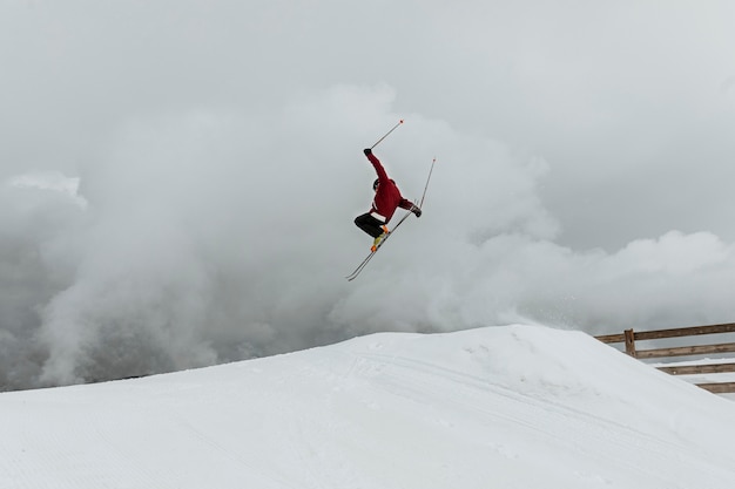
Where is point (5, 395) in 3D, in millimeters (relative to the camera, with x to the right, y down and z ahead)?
(-5295, 2214, 7105)

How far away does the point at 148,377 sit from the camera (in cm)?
1050

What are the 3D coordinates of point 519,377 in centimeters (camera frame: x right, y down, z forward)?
(232, 202, 742)

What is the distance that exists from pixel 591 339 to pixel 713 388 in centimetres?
341

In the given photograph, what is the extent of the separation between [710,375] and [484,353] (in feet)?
50.9

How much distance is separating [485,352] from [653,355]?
5.91m

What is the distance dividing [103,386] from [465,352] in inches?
261

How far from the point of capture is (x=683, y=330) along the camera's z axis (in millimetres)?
11391

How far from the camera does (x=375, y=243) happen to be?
11.2 m

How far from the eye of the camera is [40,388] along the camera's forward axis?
835 cm

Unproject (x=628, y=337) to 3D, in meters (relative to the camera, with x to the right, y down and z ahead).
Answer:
(6.53, 2.32, 12.14)

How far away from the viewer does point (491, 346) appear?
27.5ft

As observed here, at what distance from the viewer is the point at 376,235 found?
1052cm

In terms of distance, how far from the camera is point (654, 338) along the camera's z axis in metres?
11.9

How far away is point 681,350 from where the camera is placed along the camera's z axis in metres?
11.0

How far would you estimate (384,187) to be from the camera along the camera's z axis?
9.61 m
